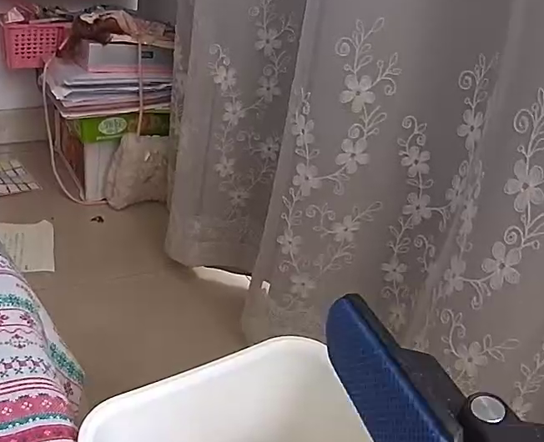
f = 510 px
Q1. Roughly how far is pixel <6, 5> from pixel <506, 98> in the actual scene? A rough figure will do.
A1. 46 in.

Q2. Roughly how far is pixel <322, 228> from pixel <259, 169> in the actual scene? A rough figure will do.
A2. 8 in.

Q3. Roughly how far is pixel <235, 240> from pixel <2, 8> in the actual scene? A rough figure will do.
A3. 33 in.

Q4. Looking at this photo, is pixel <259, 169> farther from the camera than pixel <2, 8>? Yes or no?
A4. No.

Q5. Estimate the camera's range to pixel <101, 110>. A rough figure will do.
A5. 37 in.

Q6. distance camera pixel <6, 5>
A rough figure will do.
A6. 42 in.

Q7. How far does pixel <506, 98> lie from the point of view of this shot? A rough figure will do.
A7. 17 in.

